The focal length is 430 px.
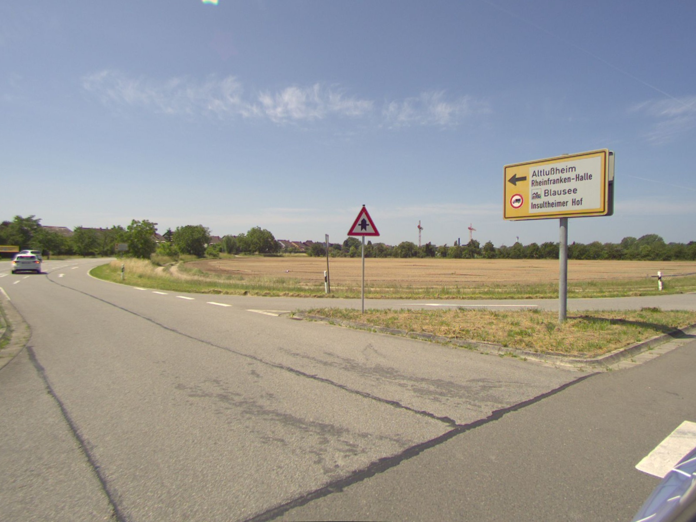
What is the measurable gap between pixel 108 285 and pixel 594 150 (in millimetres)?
23516

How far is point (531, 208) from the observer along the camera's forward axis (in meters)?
9.76

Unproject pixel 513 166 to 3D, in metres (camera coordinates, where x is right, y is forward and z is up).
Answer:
(3.85, 10.08, 2.11)

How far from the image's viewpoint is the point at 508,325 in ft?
29.5

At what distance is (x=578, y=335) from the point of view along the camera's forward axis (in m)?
7.87

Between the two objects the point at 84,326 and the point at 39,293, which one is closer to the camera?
the point at 84,326

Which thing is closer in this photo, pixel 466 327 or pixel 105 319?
pixel 466 327

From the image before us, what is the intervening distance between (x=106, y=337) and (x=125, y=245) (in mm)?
58356

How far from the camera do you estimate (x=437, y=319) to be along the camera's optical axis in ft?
32.5

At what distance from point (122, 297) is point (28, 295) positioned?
3.65 m

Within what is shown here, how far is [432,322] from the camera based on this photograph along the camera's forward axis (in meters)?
9.33

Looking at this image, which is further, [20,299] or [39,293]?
[39,293]

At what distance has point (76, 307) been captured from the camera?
1286 cm

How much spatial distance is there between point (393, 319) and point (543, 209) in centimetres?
403

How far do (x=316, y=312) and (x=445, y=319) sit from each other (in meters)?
3.41

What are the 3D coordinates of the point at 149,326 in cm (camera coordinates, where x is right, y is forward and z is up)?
(-442, 955, -141)

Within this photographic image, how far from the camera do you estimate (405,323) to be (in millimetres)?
9320

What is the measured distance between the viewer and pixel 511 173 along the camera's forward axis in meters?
10.1

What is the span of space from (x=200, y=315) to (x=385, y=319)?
5055 mm

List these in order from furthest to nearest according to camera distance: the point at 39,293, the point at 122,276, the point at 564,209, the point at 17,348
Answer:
1. the point at 122,276
2. the point at 39,293
3. the point at 564,209
4. the point at 17,348

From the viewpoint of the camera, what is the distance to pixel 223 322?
10234 millimetres

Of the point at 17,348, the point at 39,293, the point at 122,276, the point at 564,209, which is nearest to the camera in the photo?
the point at 17,348

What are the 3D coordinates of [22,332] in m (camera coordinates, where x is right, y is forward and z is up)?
(-6.55, 8.56, -1.39)
